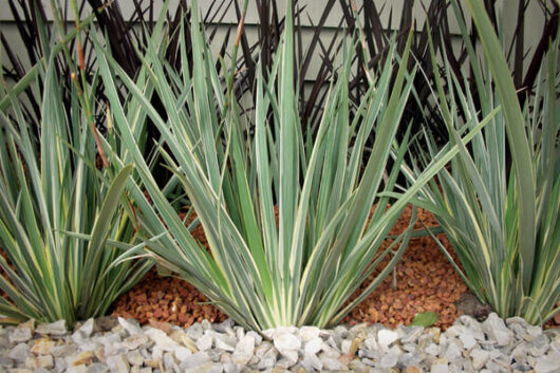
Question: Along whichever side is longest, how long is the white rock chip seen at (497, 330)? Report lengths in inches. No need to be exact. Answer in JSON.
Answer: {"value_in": 2}

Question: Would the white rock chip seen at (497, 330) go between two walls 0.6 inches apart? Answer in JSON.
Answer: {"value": false}

